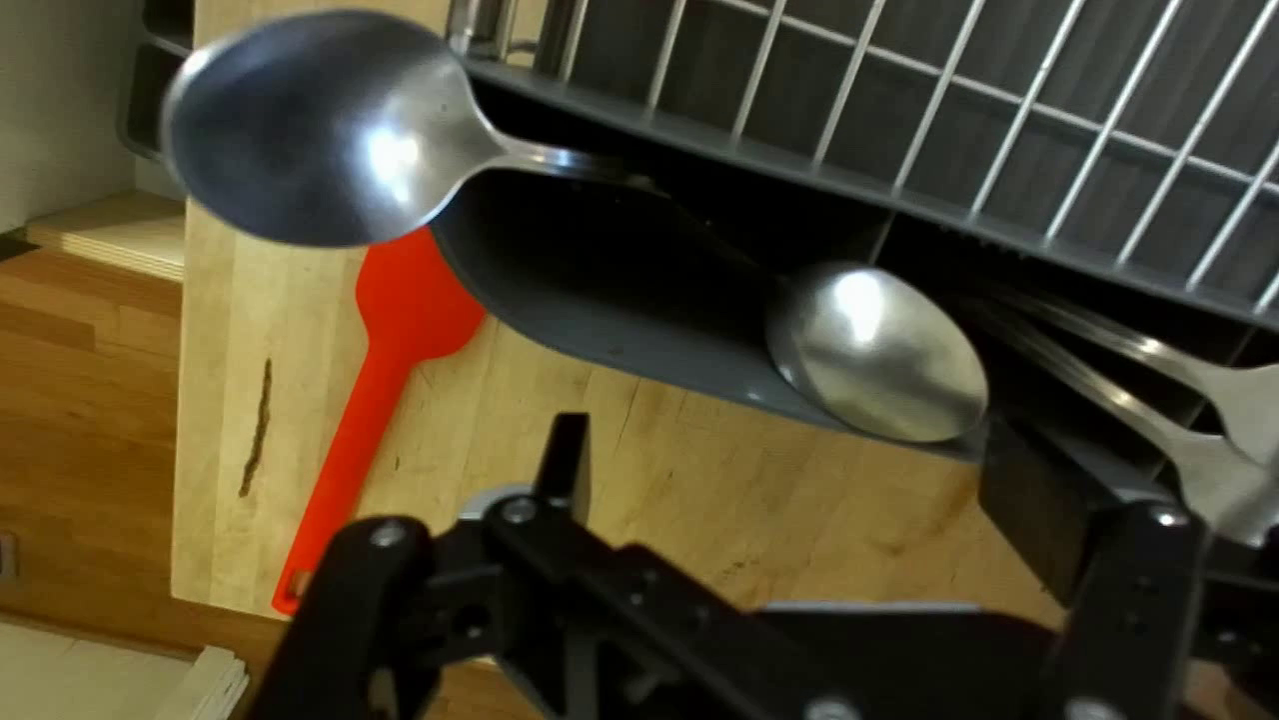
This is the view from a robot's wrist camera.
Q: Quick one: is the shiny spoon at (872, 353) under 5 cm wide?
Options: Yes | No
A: Yes
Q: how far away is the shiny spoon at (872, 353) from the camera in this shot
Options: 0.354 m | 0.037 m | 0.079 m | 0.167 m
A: 0.167 m
